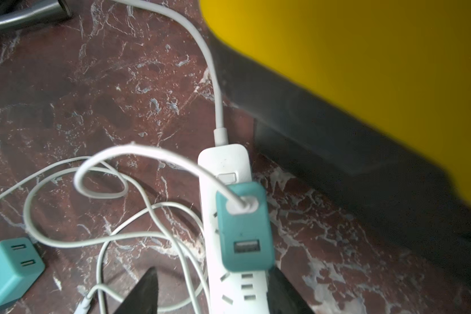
In the wrist view, how should the gripper be shifted to sit in line with the teal charger? Give it in cm.
1.6 cm to the right; 2.1 cm up
In the wrist view, how should the gripper be shifted to sit in line with the white power strip? Give it in cm.
1.5 cm to the right; 4.4 cm down
how far do the fingers have to go forward to get to the teal charger
Give it in cm.
around 0.8 cm
How far should the end effector advance along its axis to be level with the white power strip? Give it in cm.
around 1.9 cm
